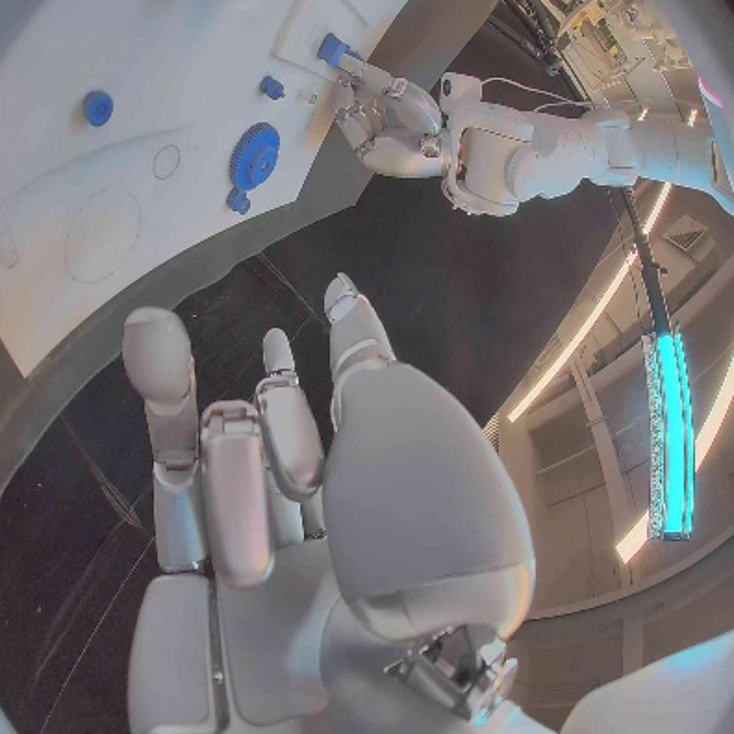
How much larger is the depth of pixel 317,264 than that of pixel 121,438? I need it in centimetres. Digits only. 57.8
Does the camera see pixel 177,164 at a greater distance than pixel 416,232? nope
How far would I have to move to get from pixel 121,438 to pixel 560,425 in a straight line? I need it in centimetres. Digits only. 328.5
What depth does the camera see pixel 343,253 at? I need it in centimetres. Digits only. 103.1
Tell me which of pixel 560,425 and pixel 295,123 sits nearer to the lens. pixel 295,123
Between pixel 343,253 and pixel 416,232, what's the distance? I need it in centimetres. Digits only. 31.4
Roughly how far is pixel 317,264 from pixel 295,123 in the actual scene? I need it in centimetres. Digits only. 82.5
